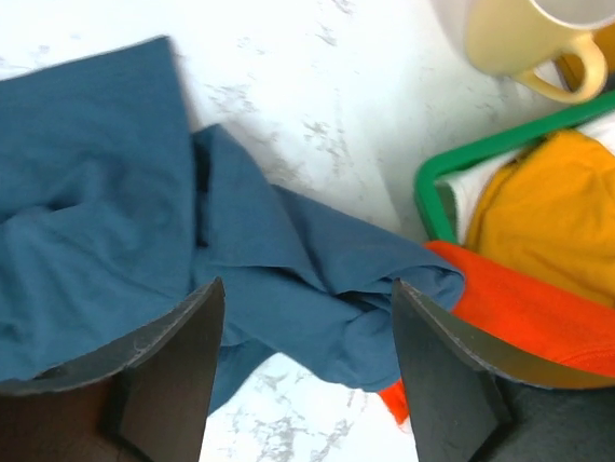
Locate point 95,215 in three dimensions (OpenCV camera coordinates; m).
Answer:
(-0.156, -0.012, 0.310)

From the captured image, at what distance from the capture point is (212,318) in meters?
0.131

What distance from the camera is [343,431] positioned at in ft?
1.102

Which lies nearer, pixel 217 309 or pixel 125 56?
pixel 217 309

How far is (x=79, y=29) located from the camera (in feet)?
1.098

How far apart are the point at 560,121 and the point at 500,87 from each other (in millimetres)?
75

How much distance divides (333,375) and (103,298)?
0.556 feet

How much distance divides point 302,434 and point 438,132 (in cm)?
27.0

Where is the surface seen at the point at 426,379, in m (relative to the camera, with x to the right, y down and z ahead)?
(0.030, 0.037, 0.105)

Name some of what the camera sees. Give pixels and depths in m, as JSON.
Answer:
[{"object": "green bin", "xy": [487, 151], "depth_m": 0.289}]

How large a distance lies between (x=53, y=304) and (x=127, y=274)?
0.222 ft

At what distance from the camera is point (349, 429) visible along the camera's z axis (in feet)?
1.103

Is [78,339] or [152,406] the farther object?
[78,339]

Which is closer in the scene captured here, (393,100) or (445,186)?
(445,186)

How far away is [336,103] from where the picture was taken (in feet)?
1.130

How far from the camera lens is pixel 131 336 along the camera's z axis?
97mm

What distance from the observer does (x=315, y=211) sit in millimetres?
300

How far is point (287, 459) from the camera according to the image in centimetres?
33.3
